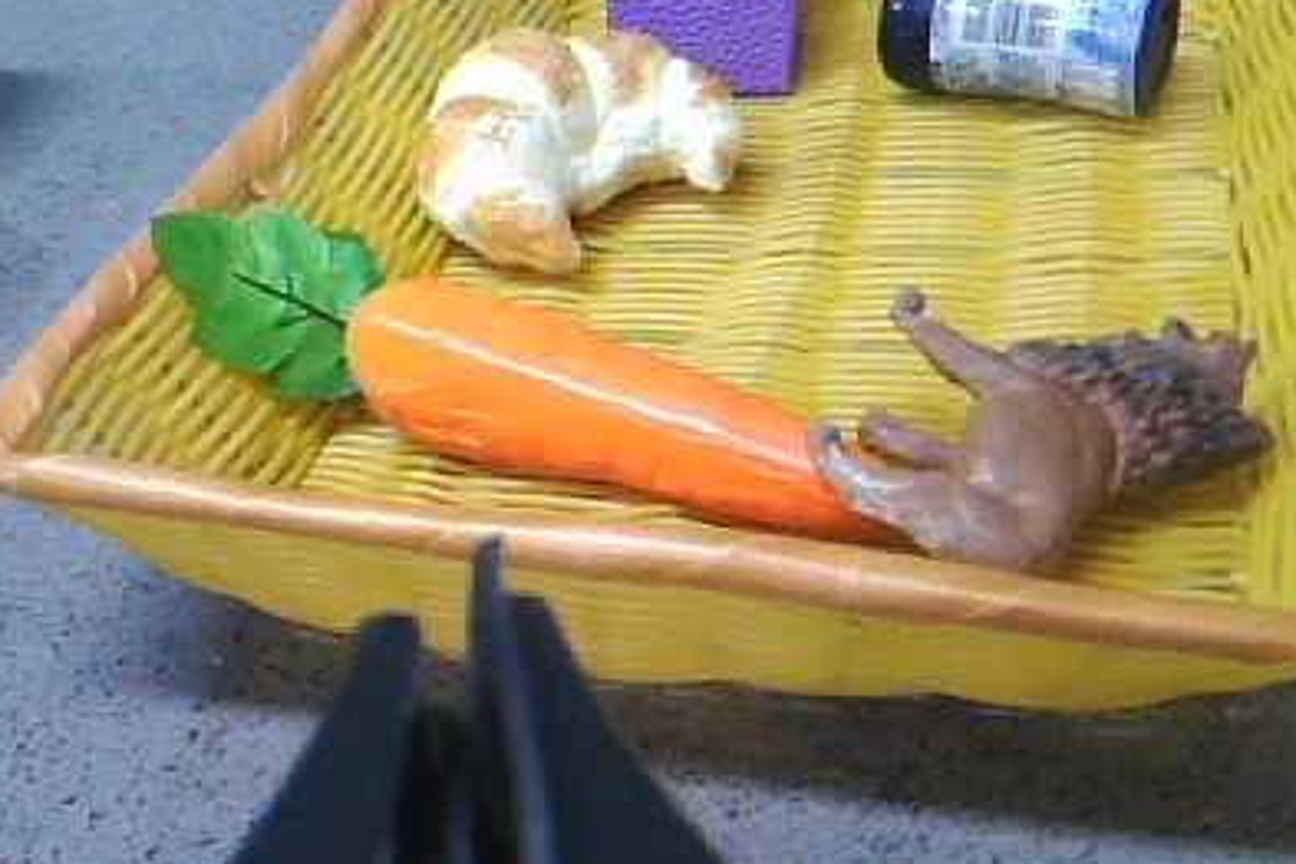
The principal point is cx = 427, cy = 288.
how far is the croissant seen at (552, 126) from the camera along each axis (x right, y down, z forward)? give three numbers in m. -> (0.036, -0.047, 0.467)
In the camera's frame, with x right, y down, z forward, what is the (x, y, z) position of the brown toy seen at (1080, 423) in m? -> (0.133, 0.027, 0.332)
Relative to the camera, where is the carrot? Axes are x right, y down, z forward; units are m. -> (0.015, 0.021, 0.374)
